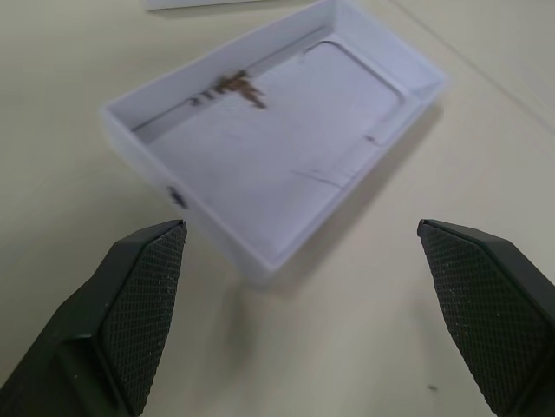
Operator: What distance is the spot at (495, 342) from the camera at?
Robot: roughly 69 millimetres
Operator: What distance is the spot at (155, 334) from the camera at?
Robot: roughly 76 millimetres
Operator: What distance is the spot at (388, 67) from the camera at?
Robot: roughly 256 millimetres
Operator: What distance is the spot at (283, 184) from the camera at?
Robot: roughly 181 millimetres
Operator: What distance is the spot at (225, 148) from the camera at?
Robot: roughly 183 millimetres
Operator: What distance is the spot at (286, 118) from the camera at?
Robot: roughly 206 millimetres
